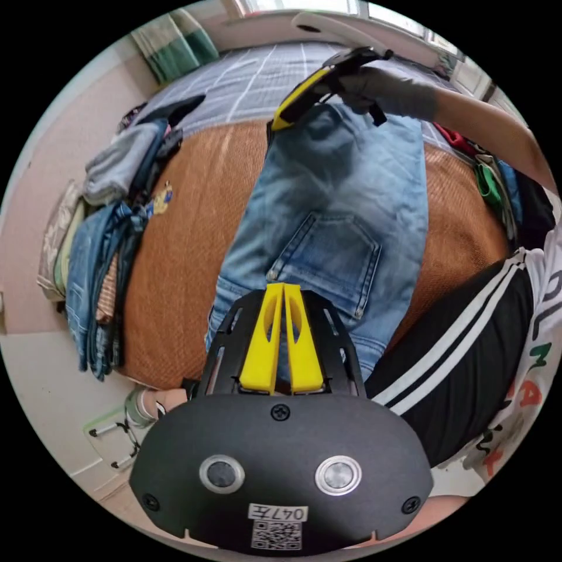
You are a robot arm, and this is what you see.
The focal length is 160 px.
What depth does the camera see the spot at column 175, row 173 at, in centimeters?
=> 44.3 centimeters
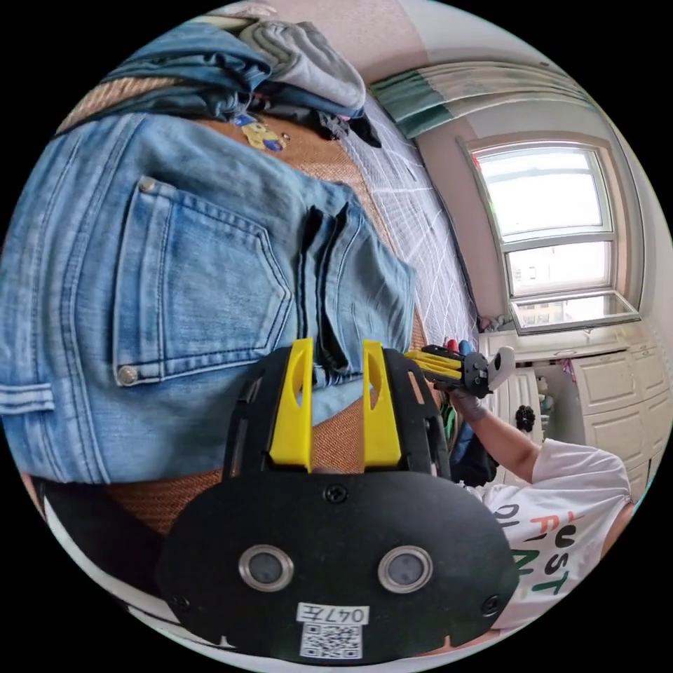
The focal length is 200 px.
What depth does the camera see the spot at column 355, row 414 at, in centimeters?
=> 42.8 centimeters
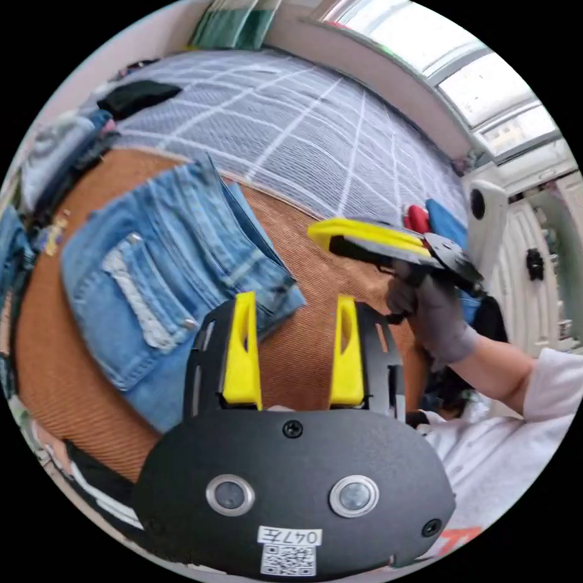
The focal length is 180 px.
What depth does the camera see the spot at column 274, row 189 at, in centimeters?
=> 46.5 centimeters
